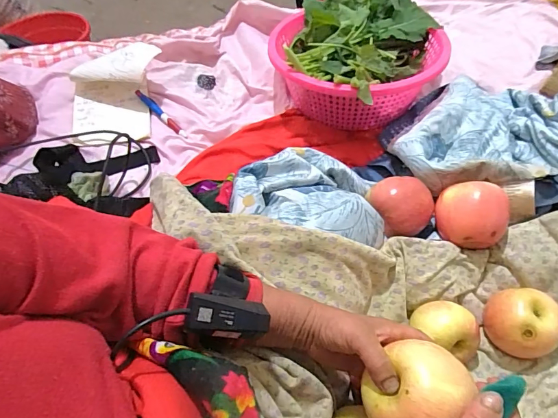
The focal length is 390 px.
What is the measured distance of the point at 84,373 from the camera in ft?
0.865

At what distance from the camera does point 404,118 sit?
73.8 centimetres

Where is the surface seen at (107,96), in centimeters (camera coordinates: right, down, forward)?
(-32.4, -21.3, 74.4)

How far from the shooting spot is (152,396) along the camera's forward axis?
1.006 feet

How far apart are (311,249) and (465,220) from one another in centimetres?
23.0

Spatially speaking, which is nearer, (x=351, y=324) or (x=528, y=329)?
(x=351, y=324)

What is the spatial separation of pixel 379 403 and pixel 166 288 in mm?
215

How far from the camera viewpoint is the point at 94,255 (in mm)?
336

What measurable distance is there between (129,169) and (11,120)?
197 mm

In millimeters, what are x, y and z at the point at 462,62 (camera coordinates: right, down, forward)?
(388, -311, 835)

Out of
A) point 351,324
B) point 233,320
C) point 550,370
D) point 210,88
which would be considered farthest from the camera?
point 210,88

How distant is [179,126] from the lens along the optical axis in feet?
2.337

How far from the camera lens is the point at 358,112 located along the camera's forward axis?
2.248 feet

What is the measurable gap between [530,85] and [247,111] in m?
0.582

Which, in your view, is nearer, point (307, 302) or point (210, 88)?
point (307, 302)

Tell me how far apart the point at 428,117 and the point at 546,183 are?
193mm

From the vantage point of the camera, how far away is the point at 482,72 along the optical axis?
819 mm

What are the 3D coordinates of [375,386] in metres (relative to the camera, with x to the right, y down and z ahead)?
(0.089, 0.163, 0.361)

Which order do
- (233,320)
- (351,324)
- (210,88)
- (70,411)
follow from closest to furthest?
(70,411), (233,320), (351,324), (210,88)

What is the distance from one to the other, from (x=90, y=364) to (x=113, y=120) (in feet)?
1.762

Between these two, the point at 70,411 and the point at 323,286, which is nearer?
the point at 70,411

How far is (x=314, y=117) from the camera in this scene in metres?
0.729

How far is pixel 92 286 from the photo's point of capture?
31.5 centimetres
